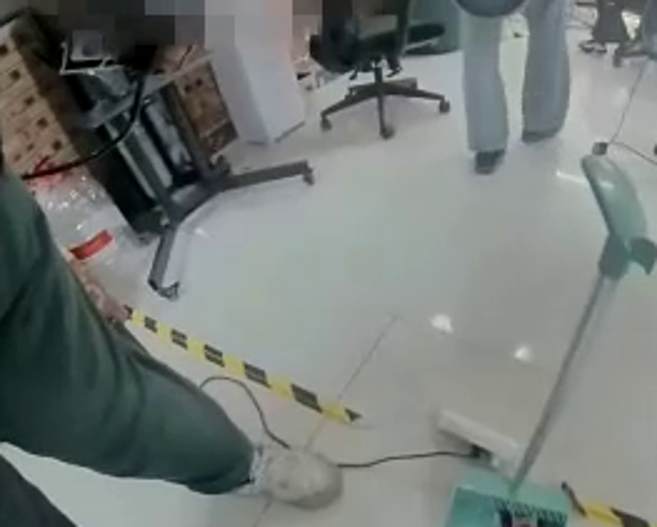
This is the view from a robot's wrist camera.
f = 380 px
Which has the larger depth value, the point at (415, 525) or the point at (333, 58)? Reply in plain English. The point at (333, 58), I'd say.
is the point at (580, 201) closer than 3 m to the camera Yes.
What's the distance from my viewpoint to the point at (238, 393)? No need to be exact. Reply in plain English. About 1.0 m from the camera.
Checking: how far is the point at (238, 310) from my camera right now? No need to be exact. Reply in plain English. I'd estimate 1.2 m.
